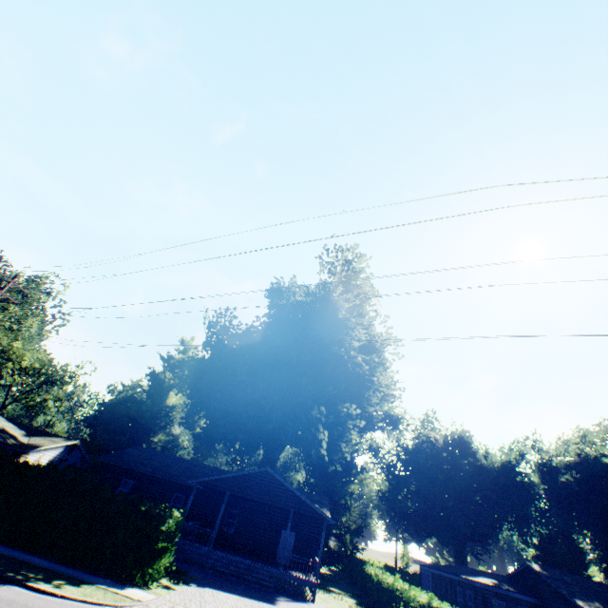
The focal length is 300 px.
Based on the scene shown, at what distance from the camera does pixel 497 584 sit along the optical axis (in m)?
26.2

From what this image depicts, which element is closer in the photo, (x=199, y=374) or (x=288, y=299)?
(x=199, y=374)

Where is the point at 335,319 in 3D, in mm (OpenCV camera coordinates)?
(3054, 1504, 29172)

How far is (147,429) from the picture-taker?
4216 centimetres

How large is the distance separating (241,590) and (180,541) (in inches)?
245

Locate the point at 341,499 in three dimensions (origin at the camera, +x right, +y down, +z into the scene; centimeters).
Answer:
(410, 2133, 3322)

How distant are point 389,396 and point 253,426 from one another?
21.6 metres

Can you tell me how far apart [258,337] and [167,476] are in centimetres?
1434

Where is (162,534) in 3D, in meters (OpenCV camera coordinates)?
(-6.40, 10.44, 13.78)

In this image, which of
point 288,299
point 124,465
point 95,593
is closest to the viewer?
point 95,593

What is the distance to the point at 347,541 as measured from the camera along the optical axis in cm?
3120

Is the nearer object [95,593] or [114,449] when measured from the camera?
[95,593]

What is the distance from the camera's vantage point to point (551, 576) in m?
25.1

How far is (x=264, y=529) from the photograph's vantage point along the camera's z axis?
25578 millimetres

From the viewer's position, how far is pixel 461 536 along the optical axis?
46469 millimetres

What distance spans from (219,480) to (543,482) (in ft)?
132

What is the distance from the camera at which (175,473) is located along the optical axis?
27.8 metres

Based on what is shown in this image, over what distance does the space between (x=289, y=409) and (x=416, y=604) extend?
1474 centimetres

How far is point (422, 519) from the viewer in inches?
1774

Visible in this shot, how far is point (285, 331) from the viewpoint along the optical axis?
29.7 meters

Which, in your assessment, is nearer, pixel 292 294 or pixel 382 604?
pixel 382 604

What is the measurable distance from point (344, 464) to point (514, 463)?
89.9 ft

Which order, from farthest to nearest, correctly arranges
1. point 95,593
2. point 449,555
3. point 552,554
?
point 449,555 > point 552,554 > point 95,593
